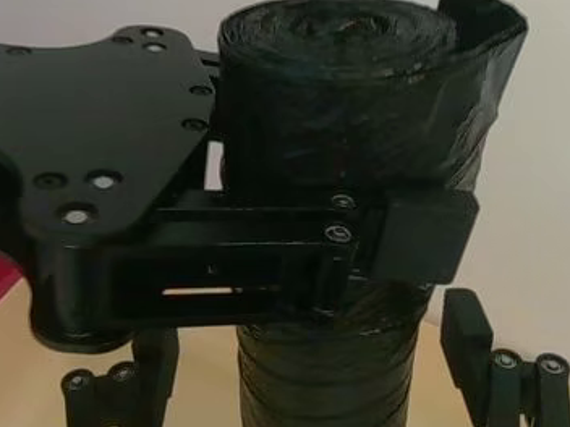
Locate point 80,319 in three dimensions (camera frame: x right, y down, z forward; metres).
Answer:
(-0.032, 0.017, 0.101)

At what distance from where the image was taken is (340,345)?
0.458 ft

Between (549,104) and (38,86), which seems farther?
(549,104)

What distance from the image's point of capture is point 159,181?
0.103 m

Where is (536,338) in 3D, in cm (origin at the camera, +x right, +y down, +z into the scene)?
(14.6, 7.3, 37.6)

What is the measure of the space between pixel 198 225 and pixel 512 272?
29.1 centimetres

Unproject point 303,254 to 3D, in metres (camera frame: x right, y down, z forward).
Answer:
(0.003, 0.007, 0.104)

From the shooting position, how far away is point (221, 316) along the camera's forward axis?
108mm

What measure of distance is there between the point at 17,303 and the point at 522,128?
10.47 inches

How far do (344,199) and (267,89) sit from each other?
23 millimetres

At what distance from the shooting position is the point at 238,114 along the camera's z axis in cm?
11.4

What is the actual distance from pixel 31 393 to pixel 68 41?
201mm

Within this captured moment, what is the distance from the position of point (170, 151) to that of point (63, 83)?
3.2cm

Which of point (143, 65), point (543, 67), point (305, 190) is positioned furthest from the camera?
point (543, 67)

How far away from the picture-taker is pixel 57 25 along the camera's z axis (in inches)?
13.80

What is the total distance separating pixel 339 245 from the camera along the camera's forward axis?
10.3cm

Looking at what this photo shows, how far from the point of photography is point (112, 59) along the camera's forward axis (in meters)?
0.136

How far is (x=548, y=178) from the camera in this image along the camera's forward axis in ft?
1.048

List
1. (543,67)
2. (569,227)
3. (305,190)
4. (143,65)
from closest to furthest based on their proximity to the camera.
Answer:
(305,190)
(143,65)
(543,67)
(569,227)

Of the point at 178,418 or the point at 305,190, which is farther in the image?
the point at 178,418

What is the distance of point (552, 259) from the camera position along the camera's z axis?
13.54 inches

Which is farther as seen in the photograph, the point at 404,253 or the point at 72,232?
the point at 404,253

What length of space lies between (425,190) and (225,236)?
0.125 feet
